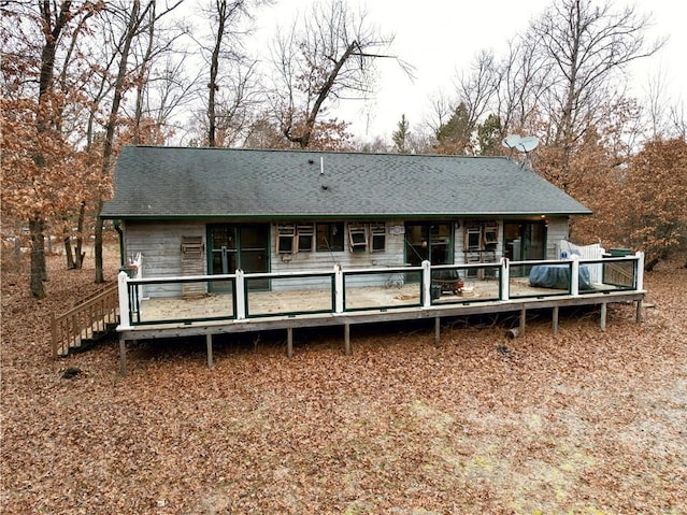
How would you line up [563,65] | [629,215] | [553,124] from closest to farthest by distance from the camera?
[629,215] < [563,65] < [553,124]

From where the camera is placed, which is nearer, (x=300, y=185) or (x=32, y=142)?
(x=32, y=142)

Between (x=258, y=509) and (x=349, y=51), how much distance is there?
21.3 metres

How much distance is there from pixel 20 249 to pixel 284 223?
1284 centimetres

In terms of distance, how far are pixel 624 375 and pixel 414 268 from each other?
4267mm

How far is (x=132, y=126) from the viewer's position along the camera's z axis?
15579 millimetres

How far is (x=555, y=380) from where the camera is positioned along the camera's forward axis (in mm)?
7371

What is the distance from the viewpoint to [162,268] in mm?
9630

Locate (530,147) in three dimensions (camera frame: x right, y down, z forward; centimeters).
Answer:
(631, -370, 1384)

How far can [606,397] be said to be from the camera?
669 cm

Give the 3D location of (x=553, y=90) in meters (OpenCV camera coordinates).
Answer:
(11.88, -9.44, 23.24)

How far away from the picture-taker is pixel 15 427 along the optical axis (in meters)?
5.67

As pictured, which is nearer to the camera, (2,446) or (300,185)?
(2,446)

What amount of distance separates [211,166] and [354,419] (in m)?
8.89

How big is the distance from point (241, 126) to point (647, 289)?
62.9ft

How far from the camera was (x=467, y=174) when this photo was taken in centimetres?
1365

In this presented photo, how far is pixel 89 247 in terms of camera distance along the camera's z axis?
28192 mm

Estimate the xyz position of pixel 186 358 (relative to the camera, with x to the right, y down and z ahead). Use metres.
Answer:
(-3.07, 1.98, 8.03)

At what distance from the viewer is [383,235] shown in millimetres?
11030

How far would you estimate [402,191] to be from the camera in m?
11.9

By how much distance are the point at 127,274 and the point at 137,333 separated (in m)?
1.17

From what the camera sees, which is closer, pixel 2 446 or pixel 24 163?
pixel 2 446

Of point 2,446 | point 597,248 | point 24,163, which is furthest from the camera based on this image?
point 597,248
